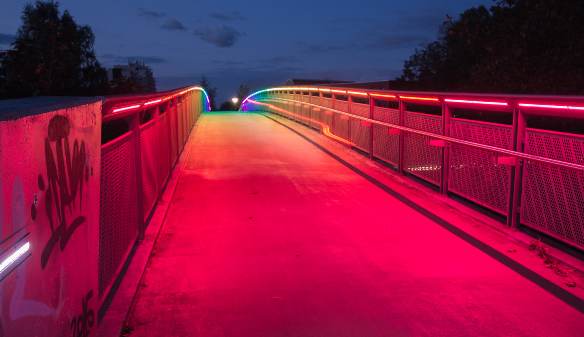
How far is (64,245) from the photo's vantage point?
6.68ft

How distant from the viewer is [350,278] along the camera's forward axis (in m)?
3.92

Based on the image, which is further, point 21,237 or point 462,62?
point 462,62

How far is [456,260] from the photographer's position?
14.1ft

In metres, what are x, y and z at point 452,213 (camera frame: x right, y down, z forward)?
(1.92, 0.53, 5.86)

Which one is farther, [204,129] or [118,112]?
[204,129]

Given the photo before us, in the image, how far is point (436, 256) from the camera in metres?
4.40

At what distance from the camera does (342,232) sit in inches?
203

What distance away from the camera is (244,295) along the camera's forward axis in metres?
3.63

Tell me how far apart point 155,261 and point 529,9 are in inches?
405

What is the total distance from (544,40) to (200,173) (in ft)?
26.3

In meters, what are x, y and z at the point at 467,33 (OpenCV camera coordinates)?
(4.55, -3.51, 12.70)

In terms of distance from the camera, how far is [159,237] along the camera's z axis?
4.97m

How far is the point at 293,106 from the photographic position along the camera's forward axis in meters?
18.8

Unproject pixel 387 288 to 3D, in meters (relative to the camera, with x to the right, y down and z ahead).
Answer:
(0.72, 0.90, 3.73)

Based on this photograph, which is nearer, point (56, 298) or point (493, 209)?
point (56, 298)

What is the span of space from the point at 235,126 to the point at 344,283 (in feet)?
45.8

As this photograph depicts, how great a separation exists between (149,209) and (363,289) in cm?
271

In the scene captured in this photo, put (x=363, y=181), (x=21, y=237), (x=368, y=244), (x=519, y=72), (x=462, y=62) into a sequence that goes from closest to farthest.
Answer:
(x=21, y=237)
(x=368, y=244)
(x=363, y=181)
(x=519, y=72)
(x=462, y=62)

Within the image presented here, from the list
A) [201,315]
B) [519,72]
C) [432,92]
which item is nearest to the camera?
[201,315]

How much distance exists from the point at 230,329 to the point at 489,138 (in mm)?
3697

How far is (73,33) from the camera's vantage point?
3442cm

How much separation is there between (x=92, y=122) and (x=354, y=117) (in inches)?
315
